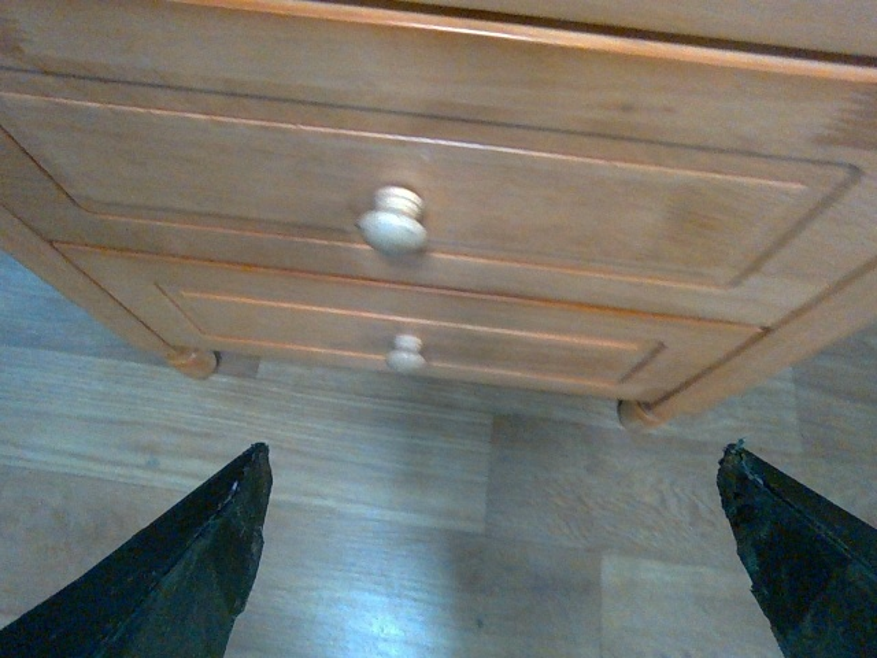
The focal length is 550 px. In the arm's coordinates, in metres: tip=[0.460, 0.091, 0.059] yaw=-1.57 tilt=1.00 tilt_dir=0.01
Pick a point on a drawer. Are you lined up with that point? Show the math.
Drawer: at (199, 305)
Going straight down, the gripper lands at: (444, 581)
Error right in the image ≈ -0.155 m
Error up in the image ≈ 0.141 m
Image right, in the arm's axes = (cos(yaw), sin(yaw)) = (cos(-1.57), sin(-1.57)) = (0.001, -1.000)
Image up, in the arm's axes = (-sin(yaw), cos(yaw)) = (1.000, 0.001)
Move = error right × image right + error up × image up = -0.155 × (0.001, -1.000) + 0.141 × (1.000, 0.001) = (0.141, 0.155) m
Target = tip + move = (0.460, 0.091) + (0.141, 0.155) = (0.601, 0.246) m
Length of the move = √(0.141² + 0.155²) = 0.210 m
Lined up (within 0.02 m)? 0.210 ≥ 0.02, so no
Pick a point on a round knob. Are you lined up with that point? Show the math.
Round knob: at (391, 229)
Going straight down, the gripper lands at: (444, 581)
Error right in the image ≈ -0.026 m
Error up in the image ≈ 0.098 m
Image right, in the arm's axes = (cos(yaw), sin(yaw)) = (cos(-1.57), sin(-1.57)) = (0.001, -1.000)
Image up, in the arm's axes = (-sin(yaw), cos(yaw)) = (1.000, 0.001)
Move = error right × image right + error up × image up = -0.026 × (0.001, -1.000) + 0.098 × (1.000, 0.001) = (0.098, 0.026) m
Target = tip + move = (0.460, 0.091) + (0.098, 0.026) = (0.558, 0.117) m
Length of the move = √(0.098² + 0.026²) = 0.101 m
Lined up (within 0.02 m)? 0.101 ≥ 0.02, so no
